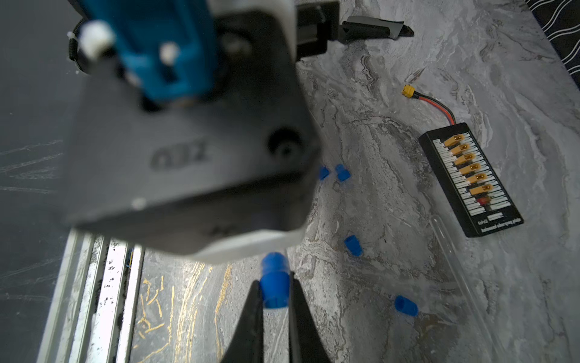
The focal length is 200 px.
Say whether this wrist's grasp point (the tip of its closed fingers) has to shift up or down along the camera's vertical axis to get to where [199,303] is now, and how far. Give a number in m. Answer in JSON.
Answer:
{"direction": "down", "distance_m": 0.082}

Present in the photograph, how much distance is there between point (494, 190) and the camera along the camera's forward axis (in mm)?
273

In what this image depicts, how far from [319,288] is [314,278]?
0.037 ft

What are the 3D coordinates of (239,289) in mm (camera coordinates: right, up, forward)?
(-49, -121, 237)

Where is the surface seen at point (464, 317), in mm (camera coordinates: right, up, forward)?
(217, -153, 239)

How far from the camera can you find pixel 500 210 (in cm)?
26.4

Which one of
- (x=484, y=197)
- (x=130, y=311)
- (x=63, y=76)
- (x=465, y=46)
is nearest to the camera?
(x=130, y=311)

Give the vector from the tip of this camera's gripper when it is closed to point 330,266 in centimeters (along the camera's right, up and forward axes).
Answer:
(5.9, -5.1, 15.4)

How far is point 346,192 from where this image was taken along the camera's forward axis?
0.281m

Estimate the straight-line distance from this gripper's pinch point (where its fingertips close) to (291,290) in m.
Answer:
0.017

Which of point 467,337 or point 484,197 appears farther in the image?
point 484,197

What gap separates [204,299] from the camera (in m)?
0.232

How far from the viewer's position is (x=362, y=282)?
245 millimetres

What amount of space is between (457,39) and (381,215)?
0.378 meters

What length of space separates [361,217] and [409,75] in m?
0.259

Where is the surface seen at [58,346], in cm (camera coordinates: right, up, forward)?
(-23.1, -16.4, 21.1)

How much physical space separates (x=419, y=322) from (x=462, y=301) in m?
0.062

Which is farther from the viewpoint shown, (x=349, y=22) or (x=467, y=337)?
(x=349, y=22)

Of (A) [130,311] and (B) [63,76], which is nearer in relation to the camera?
(A) [130,311]

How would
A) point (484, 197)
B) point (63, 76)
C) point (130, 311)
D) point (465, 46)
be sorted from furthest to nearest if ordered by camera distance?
point (465, 46) > point (63, 76) > point (484, 197) > point (130, 311)

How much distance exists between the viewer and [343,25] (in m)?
0.356

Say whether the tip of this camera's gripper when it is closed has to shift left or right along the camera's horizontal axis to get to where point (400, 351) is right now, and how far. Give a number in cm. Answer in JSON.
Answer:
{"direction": "right", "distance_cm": 13.2}

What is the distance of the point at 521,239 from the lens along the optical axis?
275mm

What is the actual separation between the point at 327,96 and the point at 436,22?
29.5cm

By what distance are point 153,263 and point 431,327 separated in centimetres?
33.3

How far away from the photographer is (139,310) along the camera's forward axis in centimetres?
22.6

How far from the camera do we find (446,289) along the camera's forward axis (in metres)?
0.248
